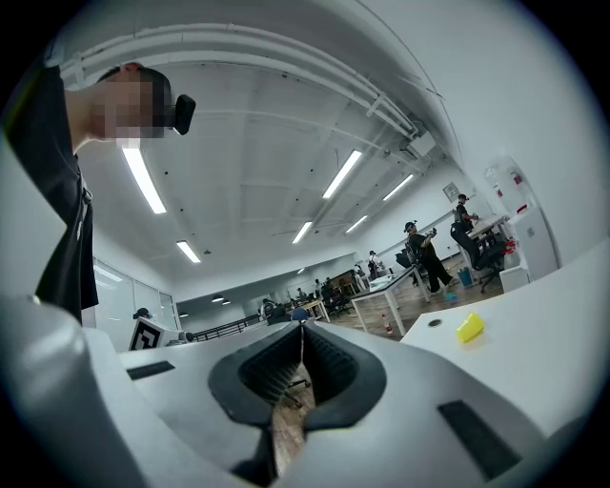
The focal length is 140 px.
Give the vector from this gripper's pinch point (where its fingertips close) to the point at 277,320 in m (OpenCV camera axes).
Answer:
(-0.370, 0.982, 1.699)

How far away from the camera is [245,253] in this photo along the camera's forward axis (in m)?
4.629

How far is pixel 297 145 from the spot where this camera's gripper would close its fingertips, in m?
3.109

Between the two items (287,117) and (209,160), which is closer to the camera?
(287,117)

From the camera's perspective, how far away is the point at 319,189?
3850mm

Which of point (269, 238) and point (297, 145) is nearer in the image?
point (297, 145)

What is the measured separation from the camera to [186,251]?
8.565 ft

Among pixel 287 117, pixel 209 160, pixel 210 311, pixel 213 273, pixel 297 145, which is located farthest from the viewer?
pixel 210 311

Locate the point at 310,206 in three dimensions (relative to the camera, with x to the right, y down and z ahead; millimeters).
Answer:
(142, -1179, 4371)

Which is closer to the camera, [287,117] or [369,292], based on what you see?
[287,117]

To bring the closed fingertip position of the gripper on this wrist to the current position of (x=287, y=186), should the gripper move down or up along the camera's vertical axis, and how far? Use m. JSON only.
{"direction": "up", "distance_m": 1.471}

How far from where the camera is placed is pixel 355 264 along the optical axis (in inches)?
233.45

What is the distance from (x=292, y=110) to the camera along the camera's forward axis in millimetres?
1788

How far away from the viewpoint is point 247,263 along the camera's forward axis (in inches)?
178.94

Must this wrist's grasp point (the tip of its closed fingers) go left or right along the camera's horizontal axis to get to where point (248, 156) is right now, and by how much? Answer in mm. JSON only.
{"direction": "left", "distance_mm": 1067}

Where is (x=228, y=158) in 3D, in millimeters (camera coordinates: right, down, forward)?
(-1408, -1563, 2218)

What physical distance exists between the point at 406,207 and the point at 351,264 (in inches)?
123.53

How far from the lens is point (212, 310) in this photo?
15.854 feet

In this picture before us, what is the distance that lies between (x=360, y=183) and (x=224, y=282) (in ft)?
17.135

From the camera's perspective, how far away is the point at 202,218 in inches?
122.64

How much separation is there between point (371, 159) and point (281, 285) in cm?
511.7

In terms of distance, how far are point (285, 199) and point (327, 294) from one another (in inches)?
131.23

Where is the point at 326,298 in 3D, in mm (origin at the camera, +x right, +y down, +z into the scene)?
(714, 1870, 4756)

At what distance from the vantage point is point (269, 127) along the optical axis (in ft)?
6.569

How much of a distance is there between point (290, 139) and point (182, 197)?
2.482 m

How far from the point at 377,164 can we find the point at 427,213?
2528 millimetres

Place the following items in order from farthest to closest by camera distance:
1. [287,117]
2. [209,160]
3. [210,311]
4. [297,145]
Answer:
[210,311]
[297,145]
[209,160]
[287,117]
